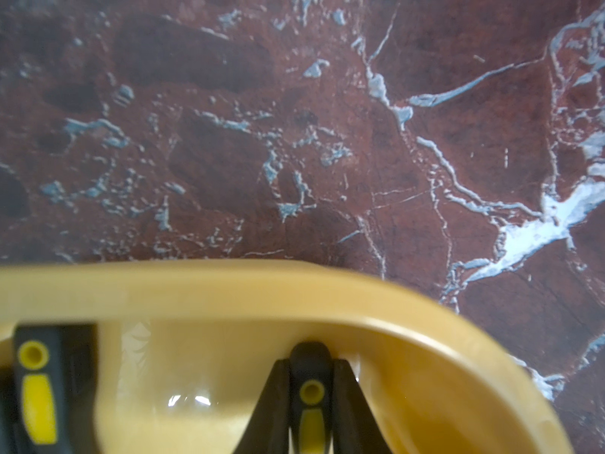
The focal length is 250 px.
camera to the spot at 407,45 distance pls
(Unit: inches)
3.8 in
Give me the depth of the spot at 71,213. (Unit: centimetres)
9.2 cm
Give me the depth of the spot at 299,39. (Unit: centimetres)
9.3 cm
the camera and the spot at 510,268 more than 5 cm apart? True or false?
True
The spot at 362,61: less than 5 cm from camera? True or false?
False
